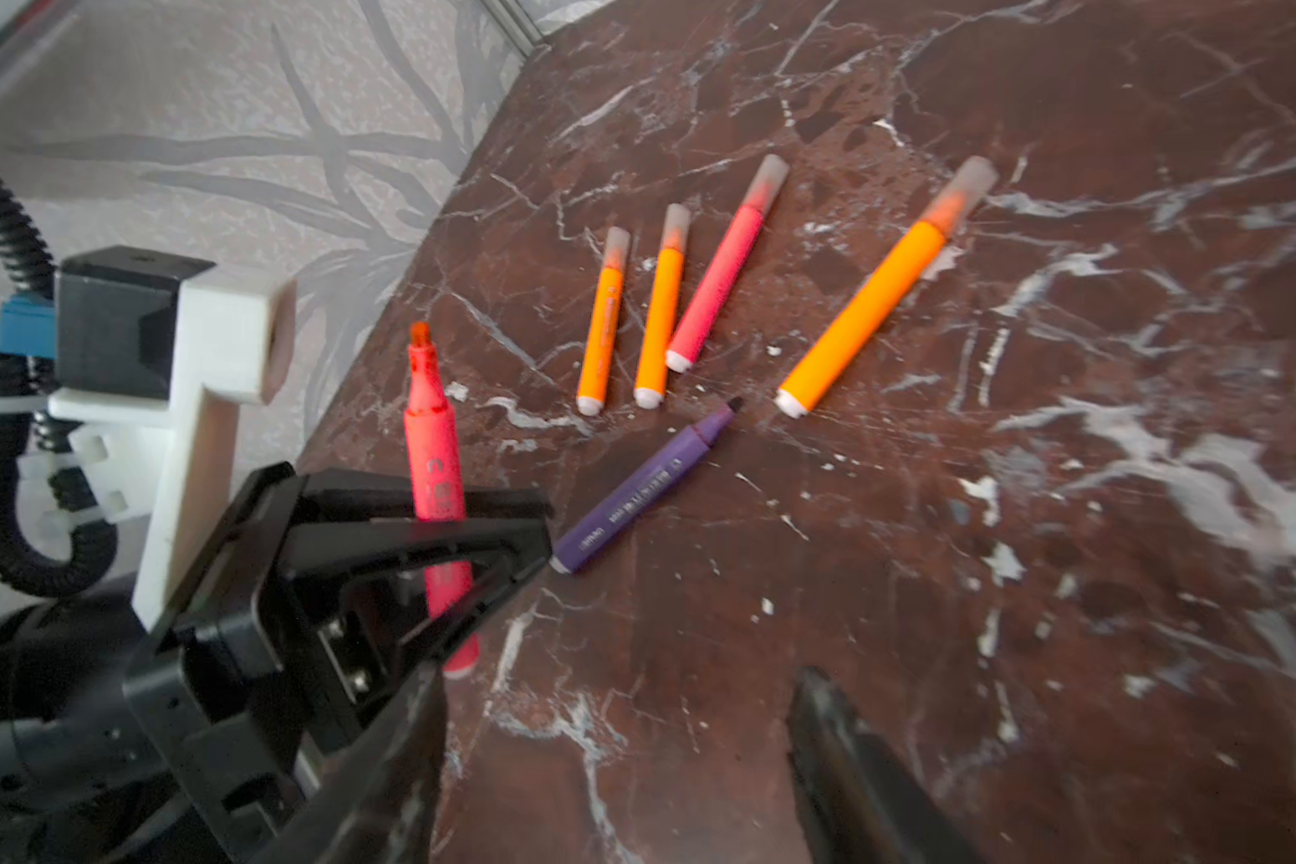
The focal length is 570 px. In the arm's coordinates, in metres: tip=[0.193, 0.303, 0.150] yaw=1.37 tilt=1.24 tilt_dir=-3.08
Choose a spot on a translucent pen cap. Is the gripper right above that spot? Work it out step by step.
Translucent pen cap: at (974, 181)
Going straight down, the gripper lands at: (870, 769)
Gap right in the picture: about 0.108 m
Gap up in the picture: about 0.193 m
Picture right, in the arm's axes = (cos(yaw), sin(yaw)) = (cos(1.37), sin(1.37)) = (0.199, 0.980)
Picture up, in the arm's axes = (-sin(yaw), cos(yaw)) = (-0.980, 0.199)
Move = gap right * picture right + gap up * picture up = 0.108 * (0.199, 0.980) + 0.193 * (-0.980, 0.199) = (-0.168, 0.144) m
Goal = tip + move = (0.193, 0.303) + (-0.168, 0.144) = (0.025, 0.447) m
Length of the move = sqrt((-0.168)^2 + 0.144^2) = 0.221 m
Lined up (within 0.02 m)? 0.221 >= 0.02, so no
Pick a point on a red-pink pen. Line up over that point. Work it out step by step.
Red-pink pen: at (427, 417)
Going straight down, the gripper lands at: (870, 769)
Gap right in the picture: about -0.065 m
Gap up in the picture: about 0.079 m
Picture right, in the arm's axes = (cos(yaw), sin(yaw)) = (cos(1.37), sin(1.37)) = (0.199, 0.980)
Picture up, in the arm's axes = (-sin(yaw), cos(yaw)) = (-0.980, 0.199)
Move = gap right * picture right + gap up * picture up = -0.065 * (0.199, 0.980) + 0.079 * (-0.980, 0.199) = (-0.090, -0.048) m
Goal = tip + move = (0.193, 0.303) + (-0.090, -0.048) = (0.103, 0.255) m
Length of the move = sqrt((-0.090)^2 + (-0.048)^2) = 0.102 m
Lined up before the move (within 0.02 m)? 0.102 >= 0.02, so no
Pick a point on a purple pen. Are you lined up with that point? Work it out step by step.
Purple pen: at (690, 445)
Going straight down, the gripper lands at: (870, 769)
Gap right in the picture: about -0.044 m
Gap up in the picture: about 0.124 m
Picture right, in the arm's axes = (cos(yaw), sin(yaw)) = (cos(1.37), sin(1.37)) = (0.199, 0.980)
Picture up, in the arm's axes = (-sin(yaw), cos(yaw)) = (-0.980, 0.199)
Move = gap right * picture right + gap up * picture up = -0.044 * (0.199, 0.980) + 0.124 * (-0.980, 0.199) = (-0.130, -0.018) m
Goal = tip + move = (0.193, 0.303) + (-0.130, -0.018) = (0.063, 0.285) m
Length of the move = sqrt((-0.130)^2 + (-0.018)^2) = 0.131 m
Lined up (within 0.02 m)? 0.131 >= 0.02, so no
